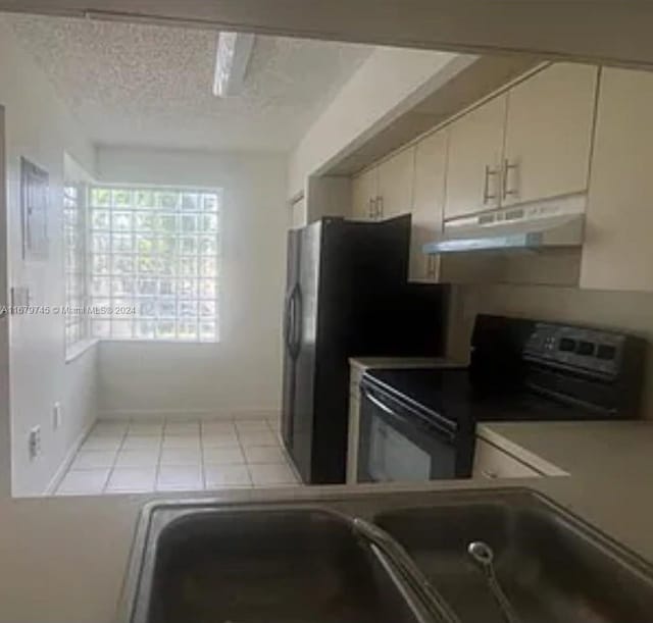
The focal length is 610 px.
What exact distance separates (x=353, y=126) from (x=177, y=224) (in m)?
2.66

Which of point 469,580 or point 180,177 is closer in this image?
point 469,580

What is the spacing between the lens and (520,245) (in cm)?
180

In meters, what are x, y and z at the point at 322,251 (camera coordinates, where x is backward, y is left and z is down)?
(-3.21, 0.02, -0.31)

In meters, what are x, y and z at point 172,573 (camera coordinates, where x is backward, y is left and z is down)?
(-1.01, 0.25, 0.43)

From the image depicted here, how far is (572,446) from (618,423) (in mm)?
370

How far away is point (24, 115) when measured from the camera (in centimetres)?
298

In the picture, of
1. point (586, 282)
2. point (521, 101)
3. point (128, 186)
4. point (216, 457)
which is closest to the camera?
point (586, 282)

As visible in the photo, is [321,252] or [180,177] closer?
[321,252]

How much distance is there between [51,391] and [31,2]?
300cm

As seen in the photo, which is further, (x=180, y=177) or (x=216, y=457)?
(x=180, y=177)

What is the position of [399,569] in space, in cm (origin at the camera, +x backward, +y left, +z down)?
(-94, -11, 40)

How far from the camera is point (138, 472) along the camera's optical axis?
3.99 meters

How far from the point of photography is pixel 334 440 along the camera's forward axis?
3.34 meters

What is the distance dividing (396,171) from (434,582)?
2.64 meters

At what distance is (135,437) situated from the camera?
15.6 ft

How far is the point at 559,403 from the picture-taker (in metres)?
2.21

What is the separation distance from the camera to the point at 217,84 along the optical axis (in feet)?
10.4

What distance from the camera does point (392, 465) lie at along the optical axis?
2.35m

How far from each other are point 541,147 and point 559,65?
240 mm

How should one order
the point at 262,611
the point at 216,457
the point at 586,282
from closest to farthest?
1. the point at 262,611
2. the point at 586,282
3. the point at 216,457

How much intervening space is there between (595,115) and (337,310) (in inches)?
70.9

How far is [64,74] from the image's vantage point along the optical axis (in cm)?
324
